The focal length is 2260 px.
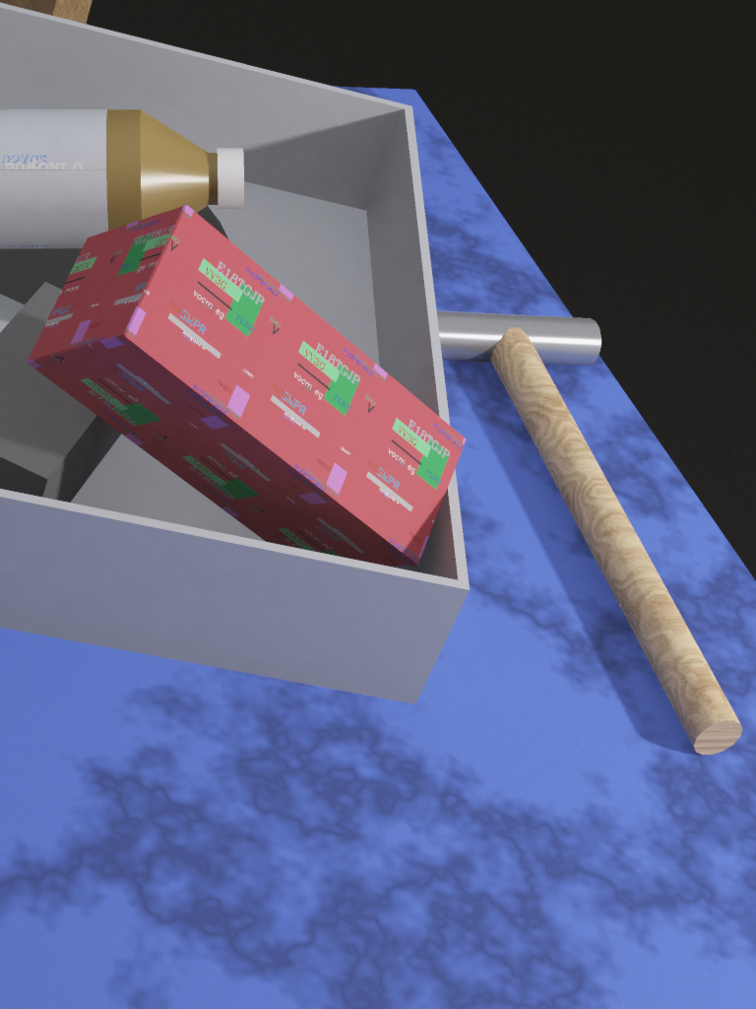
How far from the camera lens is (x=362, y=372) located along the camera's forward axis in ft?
3.329

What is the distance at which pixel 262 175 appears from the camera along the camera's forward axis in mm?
1314

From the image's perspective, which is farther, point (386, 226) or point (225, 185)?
point (386, 226)

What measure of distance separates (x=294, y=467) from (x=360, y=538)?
0.058 metres

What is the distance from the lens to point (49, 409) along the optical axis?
1024 mm

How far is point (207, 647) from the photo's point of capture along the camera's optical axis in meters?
1.010

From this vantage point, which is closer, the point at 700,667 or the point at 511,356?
the point at 700,667

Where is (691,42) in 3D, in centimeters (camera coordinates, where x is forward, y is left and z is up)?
(359.4, -49.8, 73.2)

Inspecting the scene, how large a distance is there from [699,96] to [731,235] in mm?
379

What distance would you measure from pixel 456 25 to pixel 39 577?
2.539 m

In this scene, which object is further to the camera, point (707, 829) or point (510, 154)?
point (510, 154)

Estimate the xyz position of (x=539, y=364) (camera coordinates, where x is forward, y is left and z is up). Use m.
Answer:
(1.232, -0.088, 0.076)

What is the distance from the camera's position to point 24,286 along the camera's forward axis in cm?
117.0

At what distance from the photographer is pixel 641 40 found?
11.624 ft

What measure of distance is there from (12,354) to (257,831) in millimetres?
255

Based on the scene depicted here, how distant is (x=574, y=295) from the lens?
115.60 inches

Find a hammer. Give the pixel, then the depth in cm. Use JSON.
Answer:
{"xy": [595, 501], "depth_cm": 115.9}

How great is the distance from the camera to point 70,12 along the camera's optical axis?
2.341m
